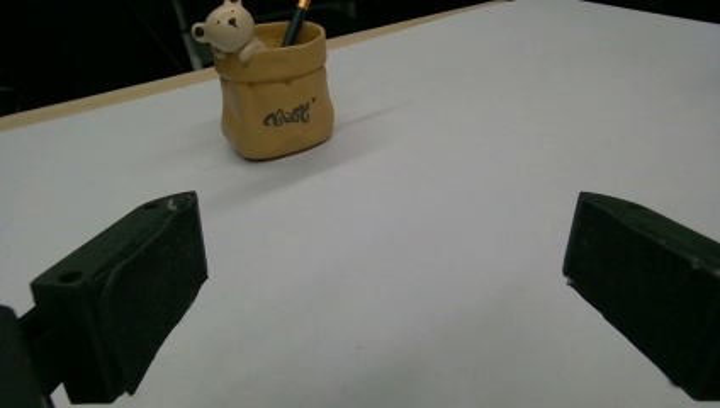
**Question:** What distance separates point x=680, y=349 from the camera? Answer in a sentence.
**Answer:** The depth of point x=680, y=349 is 6.6 cm.

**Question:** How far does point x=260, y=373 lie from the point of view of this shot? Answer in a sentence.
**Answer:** In camera coordinates, point x=260, y=373 has a depth of 15.2 cm.

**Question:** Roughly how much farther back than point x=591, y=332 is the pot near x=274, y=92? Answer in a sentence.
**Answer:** Taking point x=591, y=332 as the reference, the pot near x=274, y=92 is farther away by 8.1 cm.

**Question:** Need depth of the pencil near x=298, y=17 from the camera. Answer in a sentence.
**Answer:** Looking through the camera, the pencil near x=298, y=17 is about 26.7 cm away.

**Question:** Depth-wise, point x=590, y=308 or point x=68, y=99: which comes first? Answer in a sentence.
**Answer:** Between point x=590, y=308 and point x=68, y=99, the lens is nearest to point x=590, y=308.

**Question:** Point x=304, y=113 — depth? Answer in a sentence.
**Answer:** The distance from the camera to point x=304, y=113 is 25.9 cm.

